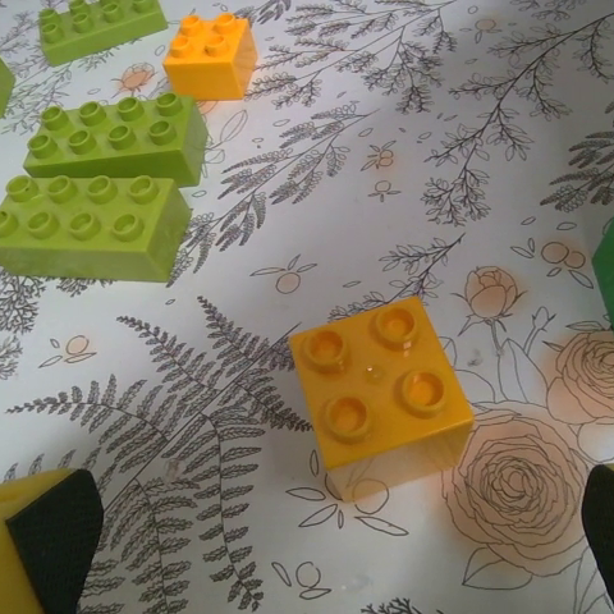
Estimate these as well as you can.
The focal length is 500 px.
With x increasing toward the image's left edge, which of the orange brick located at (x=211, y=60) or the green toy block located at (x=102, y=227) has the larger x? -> The green toy block.
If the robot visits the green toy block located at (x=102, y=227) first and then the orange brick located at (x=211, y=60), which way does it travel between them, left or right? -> Right.
